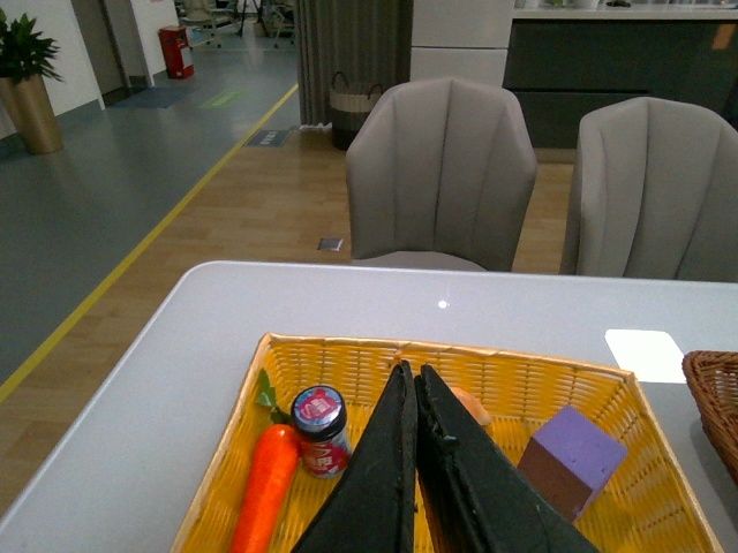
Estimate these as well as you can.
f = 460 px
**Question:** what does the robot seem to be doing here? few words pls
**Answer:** Reaching in to pick up an item

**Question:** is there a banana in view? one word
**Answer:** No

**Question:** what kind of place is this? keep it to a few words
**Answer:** Indoor room with table and chairs

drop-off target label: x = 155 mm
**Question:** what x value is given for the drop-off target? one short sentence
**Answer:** The drop-off target x is 155 mm.

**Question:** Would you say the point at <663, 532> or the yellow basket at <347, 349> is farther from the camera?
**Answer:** the yellow basket at <347, 349>

